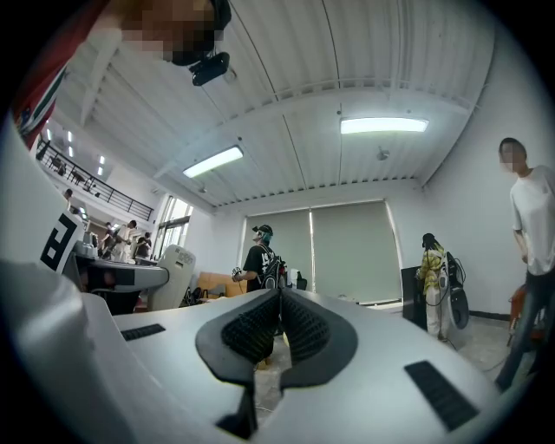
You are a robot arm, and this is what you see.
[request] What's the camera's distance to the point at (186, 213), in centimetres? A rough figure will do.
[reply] 543 centimetres
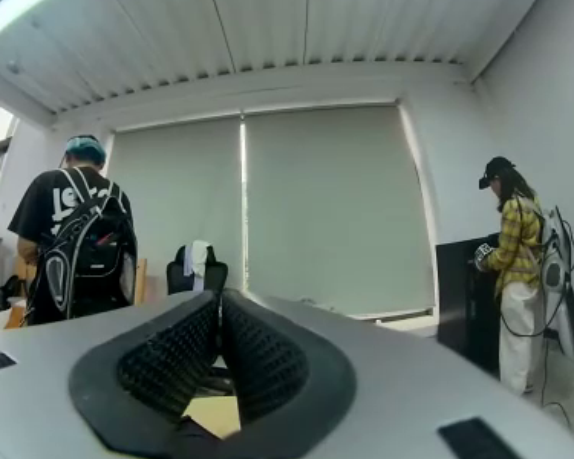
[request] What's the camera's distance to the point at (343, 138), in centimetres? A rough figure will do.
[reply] 259 centimetres
